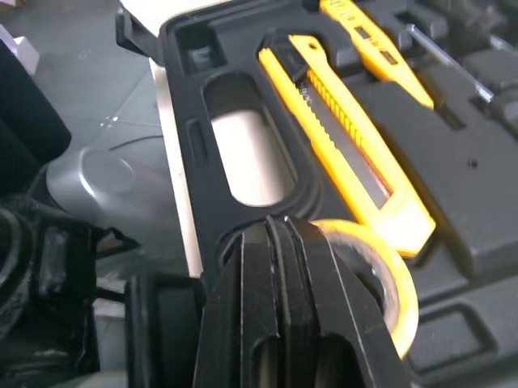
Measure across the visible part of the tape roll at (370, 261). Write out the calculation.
Real size ~ 3.6 cm
Edge pixels: (344, 220), (415, 331)
Size in pixels = sqrt((415 - 344)**2 + (331 - 220)**2) = 132 px
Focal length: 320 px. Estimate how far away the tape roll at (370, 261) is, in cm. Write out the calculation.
Distance from the camera = focal length * real size / size in pixels = 320 * 3.6 / 132 = 8.7 cm
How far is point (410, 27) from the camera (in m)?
0.178
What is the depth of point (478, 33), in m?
0.163
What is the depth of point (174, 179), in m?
0.151
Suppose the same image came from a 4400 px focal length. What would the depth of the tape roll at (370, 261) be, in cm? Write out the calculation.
Distance from the camera = focal length * real size / size in pixels = 4400 * 3.6 / 132 = 120.0 cm
